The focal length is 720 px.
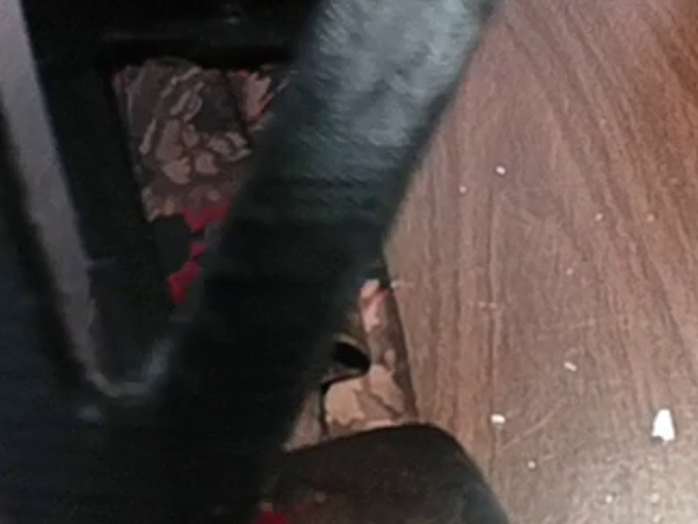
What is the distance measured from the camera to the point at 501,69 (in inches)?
8.31

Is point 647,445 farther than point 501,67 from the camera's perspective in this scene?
No

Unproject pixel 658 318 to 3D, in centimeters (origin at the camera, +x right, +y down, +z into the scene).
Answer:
(6.7, 1.2, 14.7)

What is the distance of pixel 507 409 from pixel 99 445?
0.342 feet

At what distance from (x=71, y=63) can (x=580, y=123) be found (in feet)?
0.457

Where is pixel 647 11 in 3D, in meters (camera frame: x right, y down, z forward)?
(0.105, -0.087, 0.229)

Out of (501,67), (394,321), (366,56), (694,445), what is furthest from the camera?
(501,67)

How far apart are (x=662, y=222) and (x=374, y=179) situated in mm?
142

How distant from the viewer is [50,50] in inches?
3.97

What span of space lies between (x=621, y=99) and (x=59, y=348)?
18.9 centimetres

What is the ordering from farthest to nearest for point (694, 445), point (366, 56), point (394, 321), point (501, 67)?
point (501, 67)
point (394, 321)
point (694, 445)
point (366, 56)

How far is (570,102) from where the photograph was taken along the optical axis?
198mm

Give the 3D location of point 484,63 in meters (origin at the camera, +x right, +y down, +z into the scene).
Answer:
(0.042, -0.061, 0.214)

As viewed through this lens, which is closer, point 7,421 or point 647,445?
point 7,421

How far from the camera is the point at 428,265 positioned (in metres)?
0.163

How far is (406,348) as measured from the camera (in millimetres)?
148

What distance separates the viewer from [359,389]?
141 mm

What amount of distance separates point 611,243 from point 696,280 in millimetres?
22

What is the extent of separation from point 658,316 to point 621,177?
4.4cm

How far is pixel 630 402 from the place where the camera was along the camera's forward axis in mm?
134

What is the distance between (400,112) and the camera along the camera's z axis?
43 mm

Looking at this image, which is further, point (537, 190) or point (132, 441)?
point (537, 190)

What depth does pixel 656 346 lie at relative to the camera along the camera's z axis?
0.142 metres
